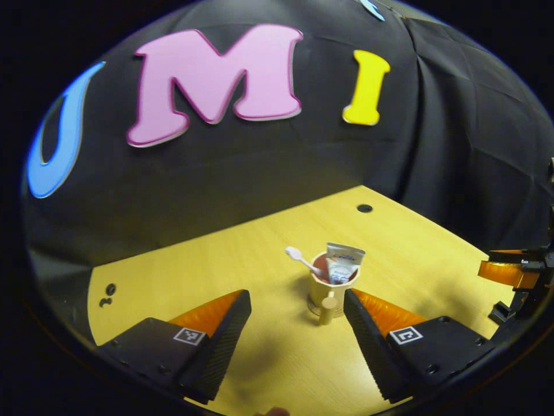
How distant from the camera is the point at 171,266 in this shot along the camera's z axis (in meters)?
0.414

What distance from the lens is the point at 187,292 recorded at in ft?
1.126

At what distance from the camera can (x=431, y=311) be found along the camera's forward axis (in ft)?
0.750

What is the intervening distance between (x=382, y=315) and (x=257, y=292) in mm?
304

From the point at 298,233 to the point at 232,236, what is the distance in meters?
0.189

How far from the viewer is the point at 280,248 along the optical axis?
0.452 m

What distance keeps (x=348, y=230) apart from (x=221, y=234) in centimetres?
36.7

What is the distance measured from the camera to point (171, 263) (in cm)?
42.2

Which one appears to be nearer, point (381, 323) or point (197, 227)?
point (381, 323)

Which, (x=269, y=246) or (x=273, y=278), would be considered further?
(x=269, y=246)

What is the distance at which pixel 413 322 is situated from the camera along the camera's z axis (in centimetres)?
6.3

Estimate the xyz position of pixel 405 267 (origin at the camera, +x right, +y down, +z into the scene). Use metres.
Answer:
(0.315, 0.168, 0.355)

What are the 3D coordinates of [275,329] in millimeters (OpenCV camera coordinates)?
(-10, 244, 262)

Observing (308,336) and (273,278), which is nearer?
(308,336)

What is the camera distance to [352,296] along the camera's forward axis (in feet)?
0.383

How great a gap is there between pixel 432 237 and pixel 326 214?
0.368m

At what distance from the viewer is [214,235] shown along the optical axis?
0.519 m
